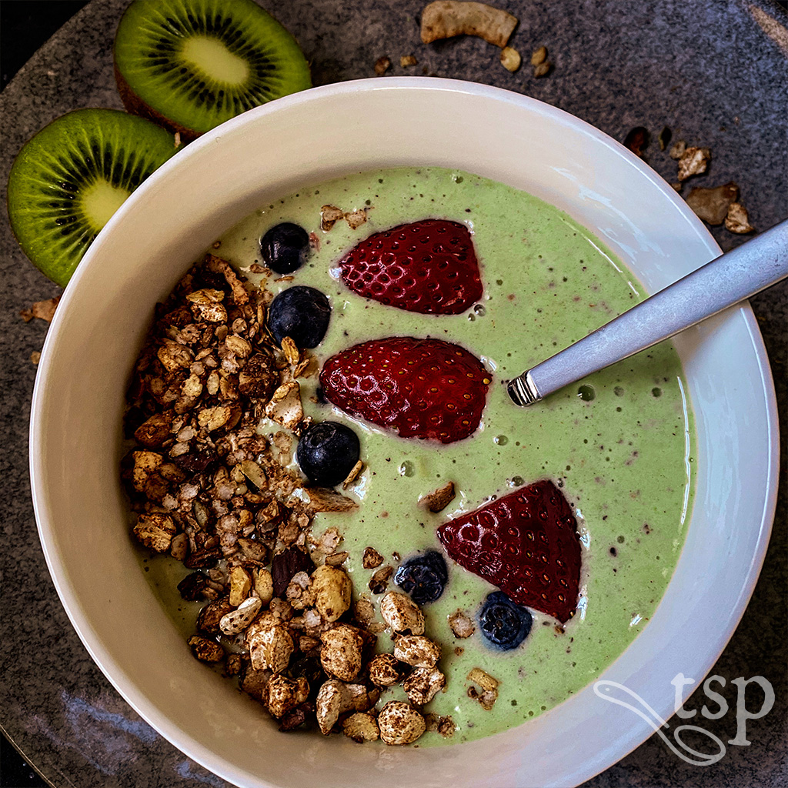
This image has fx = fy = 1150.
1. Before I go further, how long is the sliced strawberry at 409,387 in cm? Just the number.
3.6
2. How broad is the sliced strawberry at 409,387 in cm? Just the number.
2.1
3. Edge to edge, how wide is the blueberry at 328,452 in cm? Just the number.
1.4
